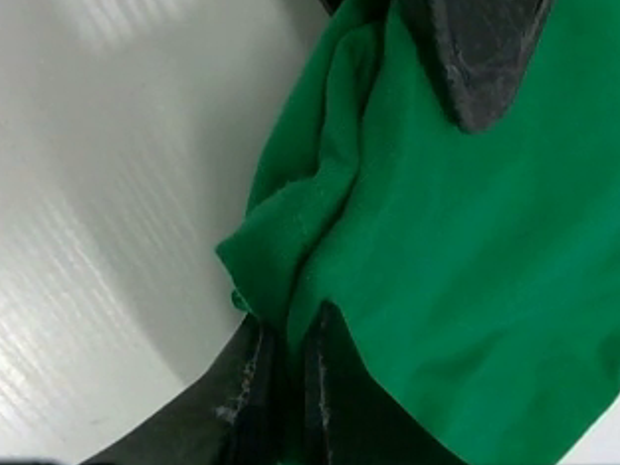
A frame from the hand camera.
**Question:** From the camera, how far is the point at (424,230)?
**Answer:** Its depth is about 19.4 cm.

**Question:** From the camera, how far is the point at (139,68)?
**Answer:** Its depth is about 20.9 cm.

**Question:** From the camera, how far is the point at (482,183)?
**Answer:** Its depth is about 20.0 cm.

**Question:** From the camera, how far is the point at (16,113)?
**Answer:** Its depth is about 20.2 cm.

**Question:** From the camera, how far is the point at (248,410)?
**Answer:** Its depth is about 9.3 cm.

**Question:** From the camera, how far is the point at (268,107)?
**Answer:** Its depth is about 22.7 cm.

